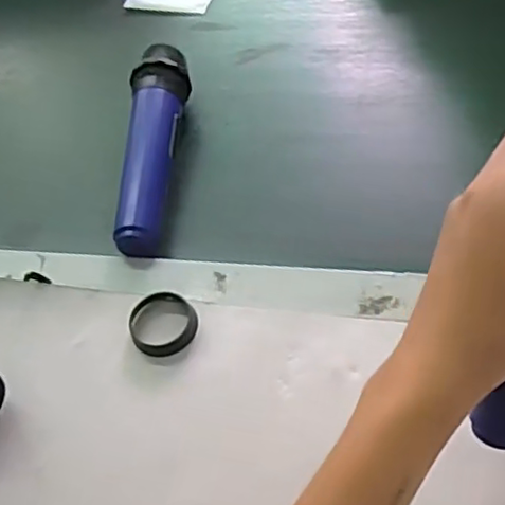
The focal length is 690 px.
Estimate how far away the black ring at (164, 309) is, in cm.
44.5
